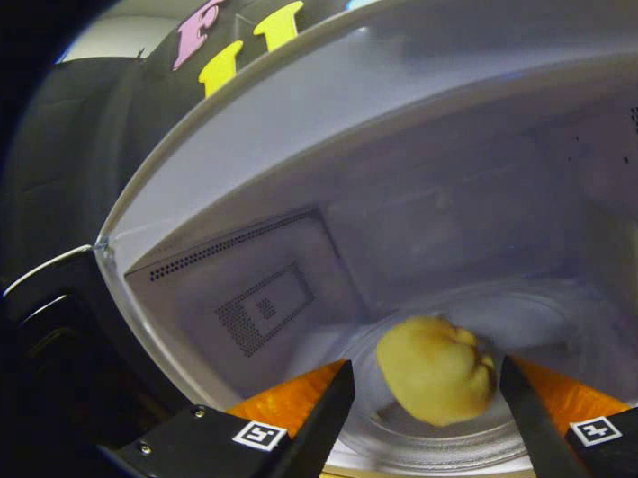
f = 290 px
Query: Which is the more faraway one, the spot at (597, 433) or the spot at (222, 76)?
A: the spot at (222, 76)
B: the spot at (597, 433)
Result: A
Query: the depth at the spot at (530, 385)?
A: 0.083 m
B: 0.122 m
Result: A
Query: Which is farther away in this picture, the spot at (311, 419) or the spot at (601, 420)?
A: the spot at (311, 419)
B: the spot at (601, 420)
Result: A
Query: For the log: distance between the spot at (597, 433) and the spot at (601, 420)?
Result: 0.009 m.
